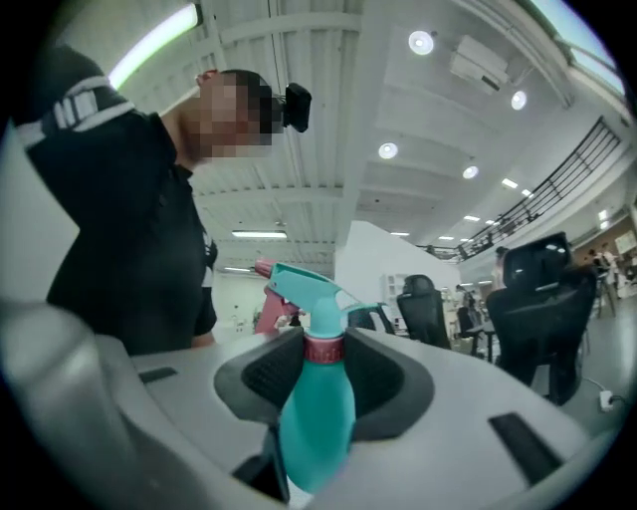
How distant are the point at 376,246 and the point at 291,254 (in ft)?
8.586

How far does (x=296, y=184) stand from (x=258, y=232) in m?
1.339

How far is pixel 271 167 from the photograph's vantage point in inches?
71.30

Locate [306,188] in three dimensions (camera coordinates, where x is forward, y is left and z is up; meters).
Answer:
(2.161, 0.281, 0.978)

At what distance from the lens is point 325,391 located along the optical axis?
78 millimetres

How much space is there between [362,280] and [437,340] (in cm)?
262.7

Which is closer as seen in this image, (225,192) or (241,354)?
(241,354)

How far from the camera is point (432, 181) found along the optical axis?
402.2cm

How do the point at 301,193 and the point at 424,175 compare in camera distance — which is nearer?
the point at 301,193

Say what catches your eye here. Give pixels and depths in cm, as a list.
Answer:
- pink collar [323, 348]: 8.6 cm

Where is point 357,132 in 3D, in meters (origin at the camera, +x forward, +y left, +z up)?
(1.158, -0.306, 1.115)

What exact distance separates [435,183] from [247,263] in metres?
7.128

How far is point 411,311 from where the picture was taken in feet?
3.428

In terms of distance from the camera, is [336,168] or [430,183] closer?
[336,168]

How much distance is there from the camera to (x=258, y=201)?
2.246 meters

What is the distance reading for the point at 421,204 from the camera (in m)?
4.850

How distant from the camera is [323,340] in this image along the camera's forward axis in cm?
9.0

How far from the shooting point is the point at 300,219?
3000 mm
